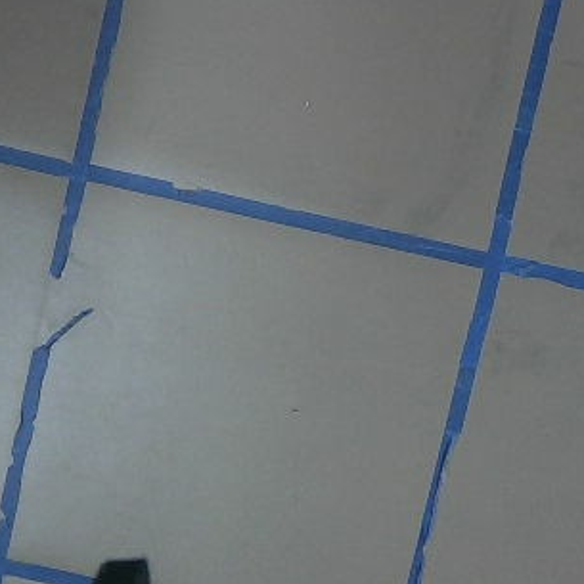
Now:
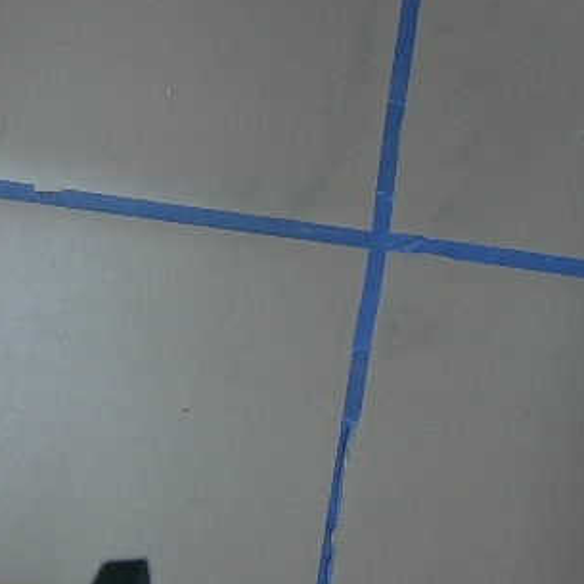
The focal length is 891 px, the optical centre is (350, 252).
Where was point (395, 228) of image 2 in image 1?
[511, 251]
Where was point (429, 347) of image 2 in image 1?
[535, 369]
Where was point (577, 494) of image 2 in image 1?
out of view
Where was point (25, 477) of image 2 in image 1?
[137, 461]
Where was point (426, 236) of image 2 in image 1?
[540, 261]
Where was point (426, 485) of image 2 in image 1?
[520, 505]
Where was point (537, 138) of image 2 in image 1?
out of view
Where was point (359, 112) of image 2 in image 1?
[485, 137]
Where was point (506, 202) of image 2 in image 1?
out of view
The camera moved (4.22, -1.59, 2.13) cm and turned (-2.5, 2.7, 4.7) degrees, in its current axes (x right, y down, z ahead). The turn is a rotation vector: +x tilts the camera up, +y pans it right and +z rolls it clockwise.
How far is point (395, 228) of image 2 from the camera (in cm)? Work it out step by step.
In image 1: (511, 251)
Lens distortion: small
With the camera's turn undone = (511, 251) rotated by (2.5, -2.7, -4.7) degrees = (466, 201)
Parallax in x = 466 − 395 = 71 px
Pixels from centre = 466 − 350 = 116 px
Depth = (focal length × move right − pixels from centre × move ahead) / parallax = (891 × 4.22 − 116 × 2.13) / 71 = (3760.02 − 247.08) / 71 = 3512.94 / 71 = 49.5 cm
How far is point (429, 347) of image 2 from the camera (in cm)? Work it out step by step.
In image 1: (535, 369)
Lens distortion: small
With the camera's turn undone = (535, 369) rotated by (2.5, -2.7, -4.7) degrees = (498, 315)
Parallax in x = 498 − 429 = 69 px
Pixels from centre = 498 − 350 = 148 px
Depth = (focal length × move right − pixels from centre × move ahead) / parallax = (891 × 4.22 − 148 × 2.13) / 69 = (3760.02 − 315.24) / 69 = 3444.78 / 69 = 49.9 cm
